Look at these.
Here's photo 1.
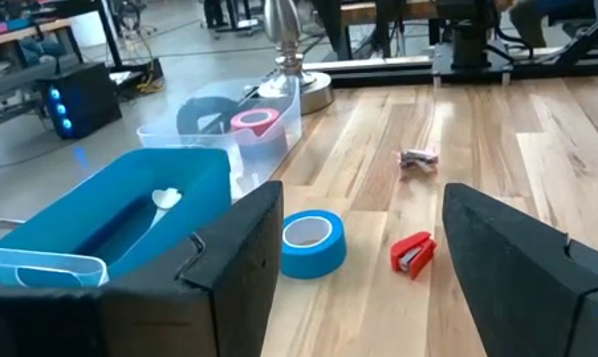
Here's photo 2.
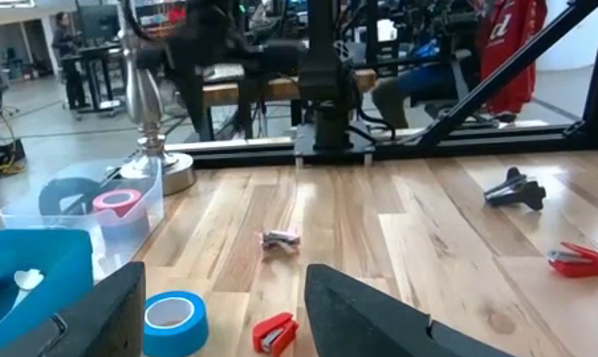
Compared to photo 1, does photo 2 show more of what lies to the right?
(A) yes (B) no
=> (A) yes
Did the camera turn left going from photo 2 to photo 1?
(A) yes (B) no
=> (A) yes
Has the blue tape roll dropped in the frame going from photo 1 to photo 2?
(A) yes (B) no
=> (A) yes
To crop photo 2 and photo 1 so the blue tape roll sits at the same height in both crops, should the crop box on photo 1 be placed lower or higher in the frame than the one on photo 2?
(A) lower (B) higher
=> (B) higher
